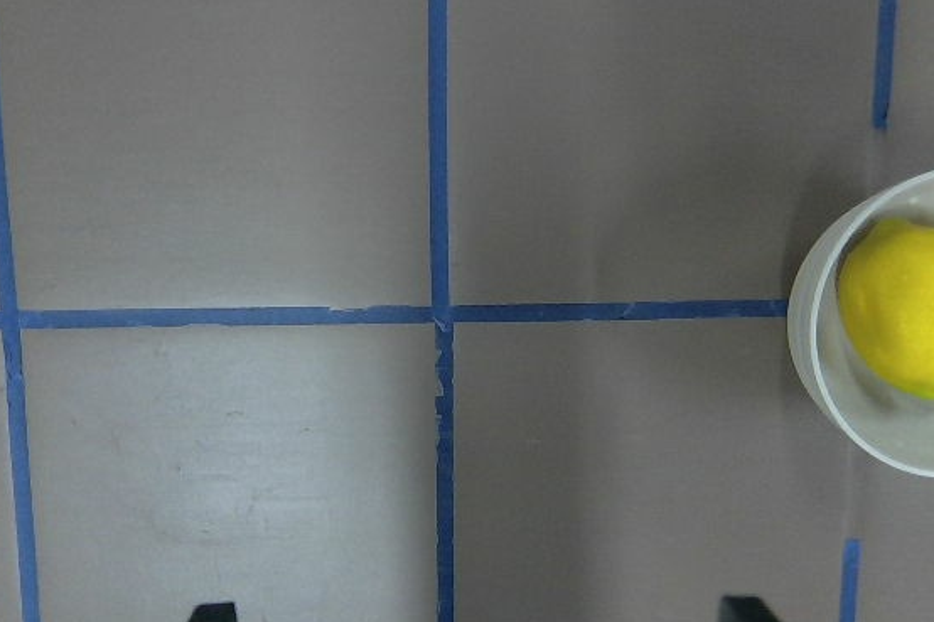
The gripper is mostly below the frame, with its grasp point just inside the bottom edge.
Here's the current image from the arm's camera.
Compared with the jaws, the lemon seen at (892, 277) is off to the right.
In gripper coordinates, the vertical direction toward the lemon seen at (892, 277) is up.
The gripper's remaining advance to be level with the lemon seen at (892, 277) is 9.5 in.
